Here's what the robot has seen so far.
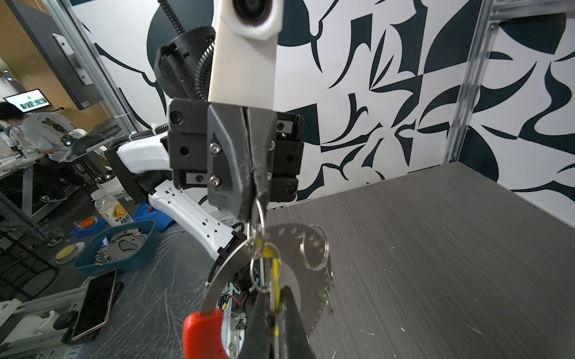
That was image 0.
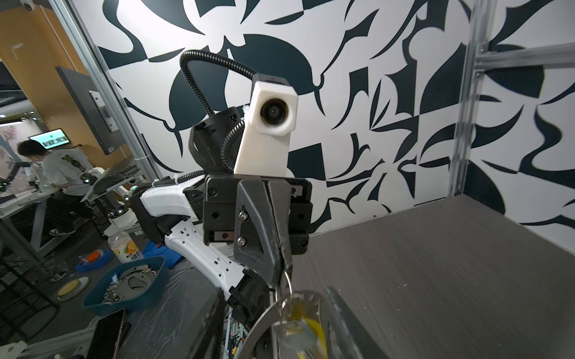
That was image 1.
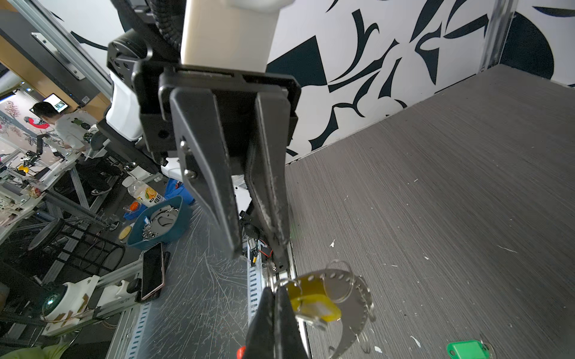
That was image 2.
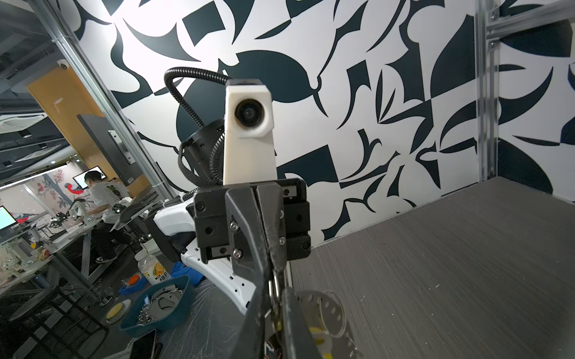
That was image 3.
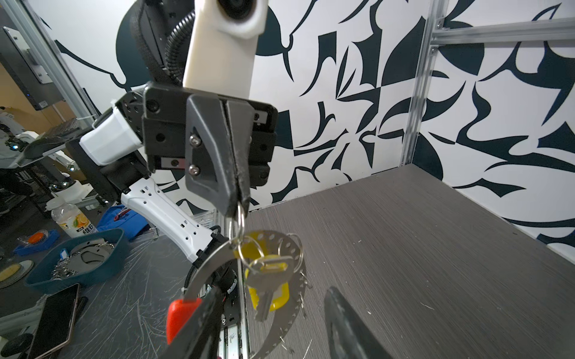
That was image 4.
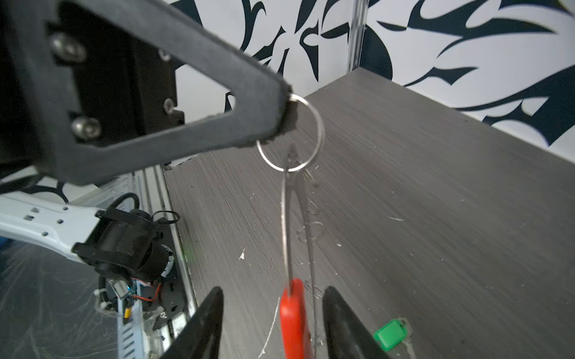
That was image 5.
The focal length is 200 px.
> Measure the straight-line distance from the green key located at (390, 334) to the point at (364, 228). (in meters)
0.149 metres
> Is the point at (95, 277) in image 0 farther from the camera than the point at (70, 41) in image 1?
yep
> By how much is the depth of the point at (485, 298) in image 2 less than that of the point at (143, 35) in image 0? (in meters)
0.181 metres
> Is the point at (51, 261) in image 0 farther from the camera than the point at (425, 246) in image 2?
yep
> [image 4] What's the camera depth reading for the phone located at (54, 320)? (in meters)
0.499 metres
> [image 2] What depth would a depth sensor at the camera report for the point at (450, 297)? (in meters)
0.334 metres
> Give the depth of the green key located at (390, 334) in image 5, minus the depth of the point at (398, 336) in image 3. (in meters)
-0.132 metres
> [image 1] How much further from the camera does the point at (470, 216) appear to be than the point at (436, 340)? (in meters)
0.226 metres
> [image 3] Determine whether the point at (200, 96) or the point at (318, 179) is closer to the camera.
the point at (200, 96)
